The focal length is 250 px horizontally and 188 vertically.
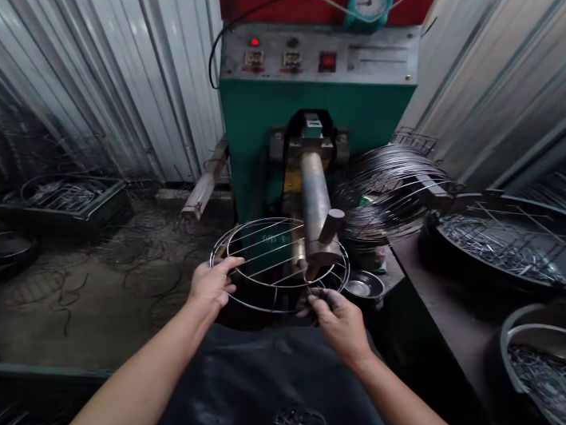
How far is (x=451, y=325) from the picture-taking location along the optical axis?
1.858 ft

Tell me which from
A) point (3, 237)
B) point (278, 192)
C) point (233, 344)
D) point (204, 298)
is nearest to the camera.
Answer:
point (204, 298)

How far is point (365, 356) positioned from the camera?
0.990 feet

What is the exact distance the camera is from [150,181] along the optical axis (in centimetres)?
146.7

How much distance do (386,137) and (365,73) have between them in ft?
0.548

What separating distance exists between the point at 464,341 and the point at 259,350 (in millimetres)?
429

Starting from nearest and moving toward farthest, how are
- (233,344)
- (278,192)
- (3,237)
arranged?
(233,344), (278,192), (3,237)

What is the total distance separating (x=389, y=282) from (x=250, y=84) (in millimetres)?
1232

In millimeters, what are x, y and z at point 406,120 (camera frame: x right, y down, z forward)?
(553, -545, 1203)

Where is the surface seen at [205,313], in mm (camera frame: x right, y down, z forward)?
(-106, 182, 330)

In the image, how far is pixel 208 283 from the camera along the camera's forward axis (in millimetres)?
352

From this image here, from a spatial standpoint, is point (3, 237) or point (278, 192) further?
point (3, 237)

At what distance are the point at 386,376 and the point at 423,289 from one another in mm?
428

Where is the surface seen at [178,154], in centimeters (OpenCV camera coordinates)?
(-54.6, -39.2, 130.0)

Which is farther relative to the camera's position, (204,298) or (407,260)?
(407,260)

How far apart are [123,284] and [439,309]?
124.6 cm

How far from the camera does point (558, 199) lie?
1.188 meters

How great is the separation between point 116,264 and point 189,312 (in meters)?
1.138

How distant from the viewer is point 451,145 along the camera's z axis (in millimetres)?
1340

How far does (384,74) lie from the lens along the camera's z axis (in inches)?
18.54

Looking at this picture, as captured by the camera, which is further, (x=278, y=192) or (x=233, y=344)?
(x=278, y=192)

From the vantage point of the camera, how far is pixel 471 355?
0.513 meters

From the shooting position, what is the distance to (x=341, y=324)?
0.319 metres
